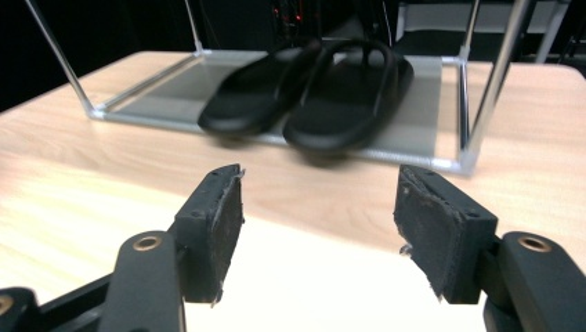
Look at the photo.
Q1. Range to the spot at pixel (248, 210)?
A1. 25.3 cm

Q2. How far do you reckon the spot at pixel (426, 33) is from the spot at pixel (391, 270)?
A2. 122.6 cm

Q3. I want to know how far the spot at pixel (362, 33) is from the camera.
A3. 220.8 cm

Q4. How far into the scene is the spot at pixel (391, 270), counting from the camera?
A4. 19.8 cm

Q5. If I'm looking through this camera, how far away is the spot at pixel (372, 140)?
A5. 30.0 cm

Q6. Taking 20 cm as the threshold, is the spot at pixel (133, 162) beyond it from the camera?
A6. yes

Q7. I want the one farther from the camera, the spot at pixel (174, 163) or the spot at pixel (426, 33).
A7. the spot at pixel (426, 33)

